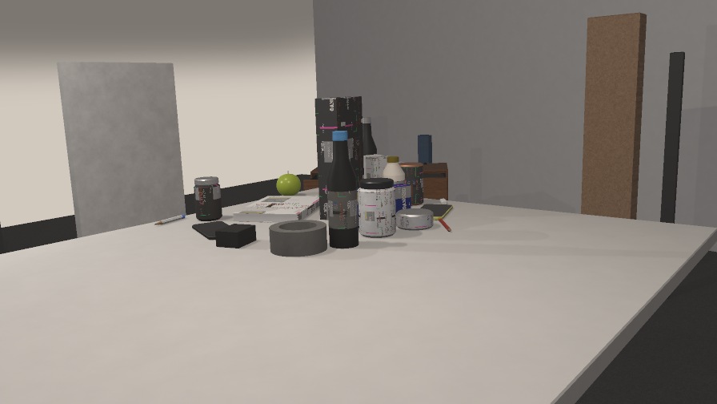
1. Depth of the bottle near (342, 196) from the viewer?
119.7 centimetres.
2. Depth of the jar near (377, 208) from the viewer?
127.6 centimetres.
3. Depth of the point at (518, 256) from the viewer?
111.8 centimetres.
